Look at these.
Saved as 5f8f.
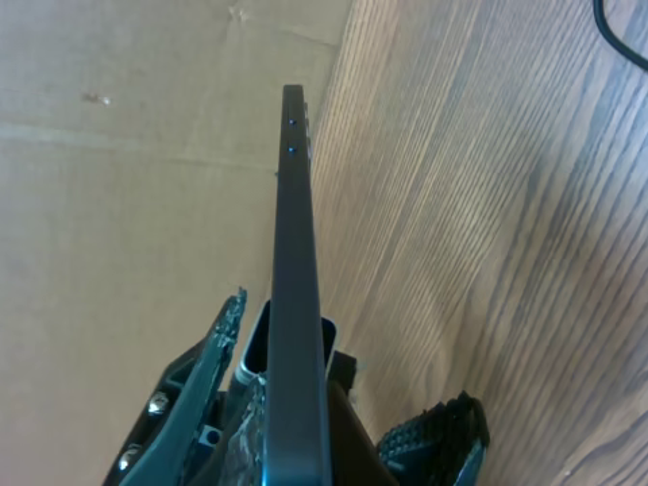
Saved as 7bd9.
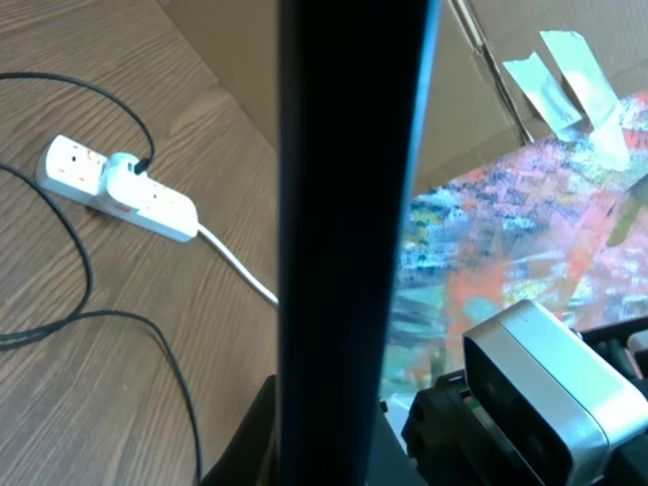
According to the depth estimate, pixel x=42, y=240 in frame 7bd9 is 42.5 cm from the camera.
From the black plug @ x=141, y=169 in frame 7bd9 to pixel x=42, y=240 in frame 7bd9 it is 12.9 cm.
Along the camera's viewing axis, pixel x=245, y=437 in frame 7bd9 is 6.4 cm out.
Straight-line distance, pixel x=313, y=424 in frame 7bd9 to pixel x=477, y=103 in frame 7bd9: 90.1 cm.
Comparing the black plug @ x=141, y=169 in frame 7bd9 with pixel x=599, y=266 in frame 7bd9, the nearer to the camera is the black plug @ x=141, y=169 in frame 7bd9.
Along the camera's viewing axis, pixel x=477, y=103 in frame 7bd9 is 85.6 cm out.
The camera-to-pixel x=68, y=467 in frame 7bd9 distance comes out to 36.7 cm.
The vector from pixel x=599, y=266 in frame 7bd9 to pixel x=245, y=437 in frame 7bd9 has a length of 120.8 cm.
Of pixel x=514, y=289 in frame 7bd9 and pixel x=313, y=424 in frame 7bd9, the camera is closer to pixel x=313, y=424 in frame 7bd9.
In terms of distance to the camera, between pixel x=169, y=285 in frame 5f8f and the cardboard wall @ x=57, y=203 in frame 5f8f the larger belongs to pixel x=169, y=285 in frame 5f8f.
